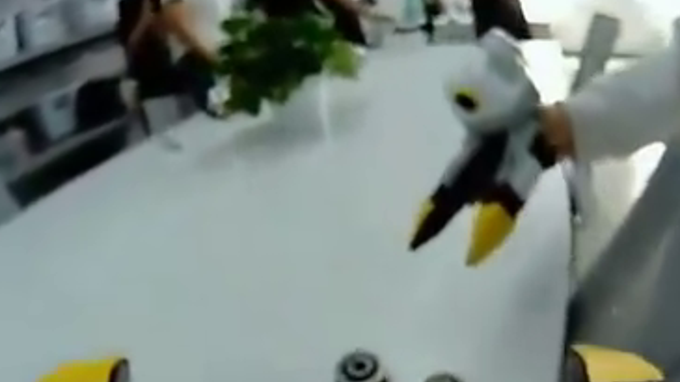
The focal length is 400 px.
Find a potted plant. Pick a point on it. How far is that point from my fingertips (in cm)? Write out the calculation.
Where the fingertips would meet: pixel (350, 360), depth ≈ 11.6 cm
Potted plant: pixel (280, 54), depth ≈ 81.7 cm
Forward = object depth - fingertip depth = 81.7 - 11.6 = 70.1 cm
Right of the fingertips ≈ -13.0 cm
Down from the fingertips ≈ -31.6 cm
Straight-line distance = sqrt(forward^2 + right^2 + down^2) = sqrt(70.1^2 + (-13.0)^2 + (-31.6)^2) = 78.0 cm
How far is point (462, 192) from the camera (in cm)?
35.4
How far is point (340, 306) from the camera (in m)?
0.39
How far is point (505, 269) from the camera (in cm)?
39.0
